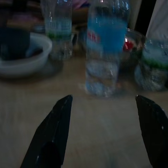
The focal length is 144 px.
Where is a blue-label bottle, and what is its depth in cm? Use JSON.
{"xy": [104, 52], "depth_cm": 23.0}
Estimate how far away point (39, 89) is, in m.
0.289
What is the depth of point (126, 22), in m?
0.215
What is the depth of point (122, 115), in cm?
25.5
